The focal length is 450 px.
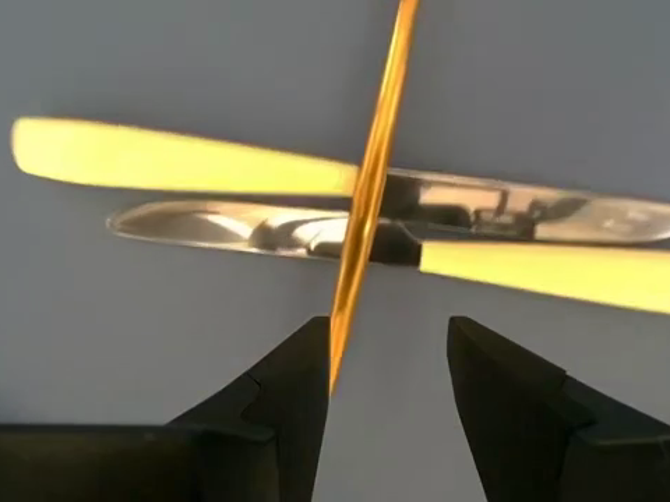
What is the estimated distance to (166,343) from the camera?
0.173 metres

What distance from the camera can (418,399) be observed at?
0.552 feet

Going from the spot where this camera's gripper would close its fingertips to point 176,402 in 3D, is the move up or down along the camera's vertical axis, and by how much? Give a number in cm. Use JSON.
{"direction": "down", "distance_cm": 3.9}

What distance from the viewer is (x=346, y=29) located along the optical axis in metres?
0.144

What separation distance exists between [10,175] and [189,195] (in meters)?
0.067

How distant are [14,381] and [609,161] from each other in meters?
0.236

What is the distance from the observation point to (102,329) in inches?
6.85

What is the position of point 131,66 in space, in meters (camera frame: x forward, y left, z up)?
(0.152, 0.068, 0.062)

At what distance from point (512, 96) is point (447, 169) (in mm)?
30

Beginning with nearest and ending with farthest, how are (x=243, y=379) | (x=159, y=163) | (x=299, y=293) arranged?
(x=243, y=379), (x=159, y=163), (x=299, y=293)

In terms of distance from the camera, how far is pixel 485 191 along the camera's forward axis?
146mm

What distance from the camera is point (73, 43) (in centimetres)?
15.2

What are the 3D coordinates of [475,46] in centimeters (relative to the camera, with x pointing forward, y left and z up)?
(14.1, -4.4, 6.4)

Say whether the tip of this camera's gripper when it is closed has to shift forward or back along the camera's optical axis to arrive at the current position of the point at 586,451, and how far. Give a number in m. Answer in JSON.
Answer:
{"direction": "back", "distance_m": 0.055}

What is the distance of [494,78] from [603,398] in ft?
0.358

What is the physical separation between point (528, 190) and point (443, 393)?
0.261 ft

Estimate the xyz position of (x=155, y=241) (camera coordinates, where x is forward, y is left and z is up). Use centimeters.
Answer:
(16.4, 6.4, 0.3)

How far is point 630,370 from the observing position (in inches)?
6.23

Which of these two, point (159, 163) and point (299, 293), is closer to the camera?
point (159, 163)

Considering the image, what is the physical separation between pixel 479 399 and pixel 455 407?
0.089 meters

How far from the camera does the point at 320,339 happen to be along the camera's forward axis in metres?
0.090

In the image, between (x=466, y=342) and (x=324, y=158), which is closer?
(x=466, y=342)

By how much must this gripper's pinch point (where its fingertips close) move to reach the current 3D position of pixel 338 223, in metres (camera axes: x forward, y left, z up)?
(0.042, 0.011, 0.029)

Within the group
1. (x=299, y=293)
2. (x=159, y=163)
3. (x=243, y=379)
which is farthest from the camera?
(x=299, y=293)

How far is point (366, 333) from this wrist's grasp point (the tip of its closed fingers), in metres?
0.056

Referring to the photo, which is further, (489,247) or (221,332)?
(221,332)

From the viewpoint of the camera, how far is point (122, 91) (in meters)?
0.154
